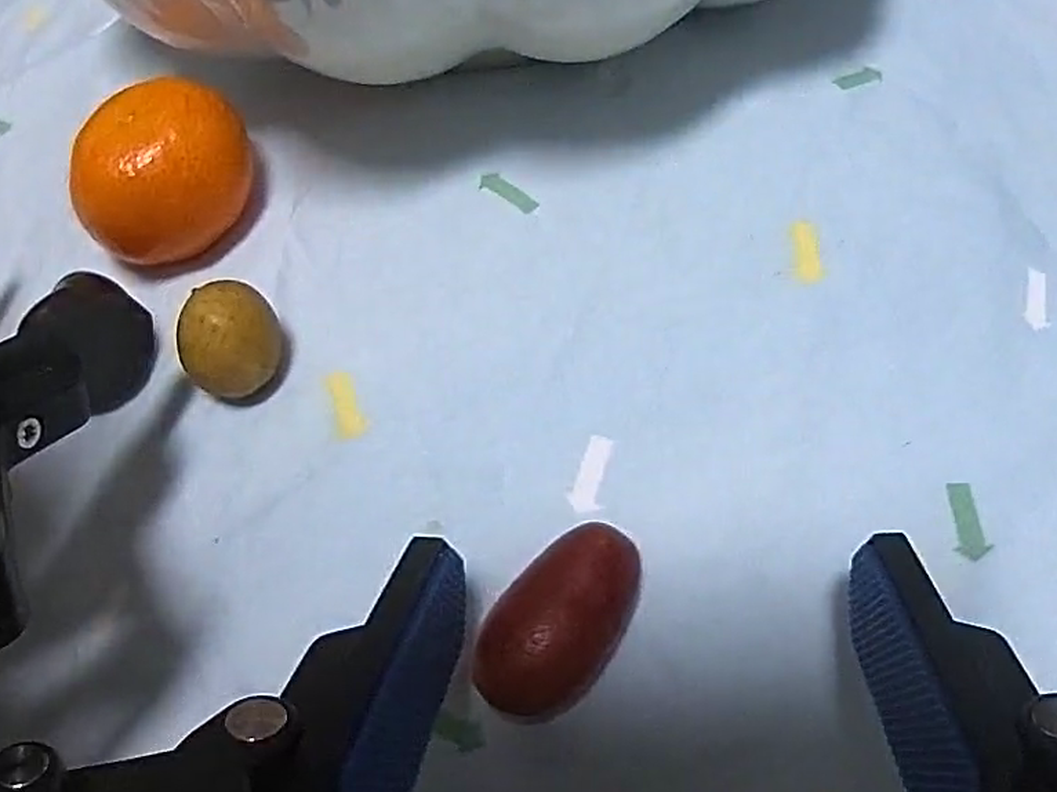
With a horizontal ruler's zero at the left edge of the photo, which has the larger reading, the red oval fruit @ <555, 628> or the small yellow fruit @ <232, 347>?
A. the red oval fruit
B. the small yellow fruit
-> A
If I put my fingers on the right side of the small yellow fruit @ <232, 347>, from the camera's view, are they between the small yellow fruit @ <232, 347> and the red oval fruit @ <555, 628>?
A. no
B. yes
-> B
